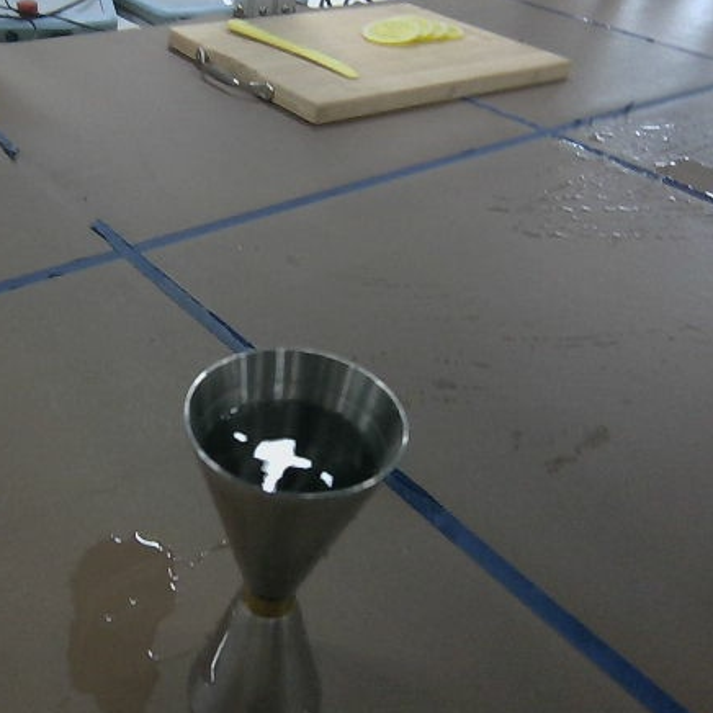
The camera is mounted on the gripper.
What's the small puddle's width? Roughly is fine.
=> 1 inch
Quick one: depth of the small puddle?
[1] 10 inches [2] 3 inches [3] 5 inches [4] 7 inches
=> 1
